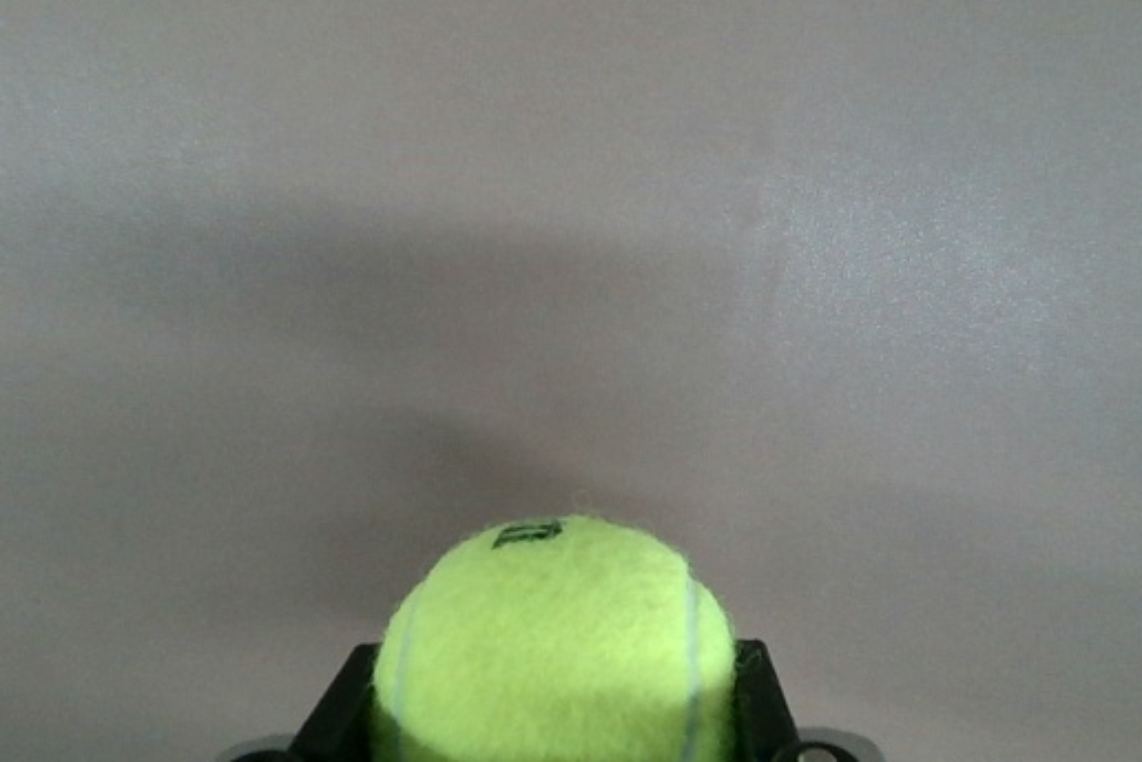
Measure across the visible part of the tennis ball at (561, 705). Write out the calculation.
Physical size ≈ 5.6 cm
Endpoints: (377, 705), (731, 705)
Size in pixels = 731 - 377 = 354 px
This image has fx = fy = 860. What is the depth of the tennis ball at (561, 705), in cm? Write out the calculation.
Depth = focal length × physical size / size in pixels = 860 × 5.6 / 354 = 13.6 cm
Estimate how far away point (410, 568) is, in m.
0.27
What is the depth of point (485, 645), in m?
0.13
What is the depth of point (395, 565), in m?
0.27
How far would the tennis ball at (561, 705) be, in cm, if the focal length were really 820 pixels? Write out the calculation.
Depth = focal length × physical size / size in pixels = 820 × 5.6 / 354 = 13.0 cm
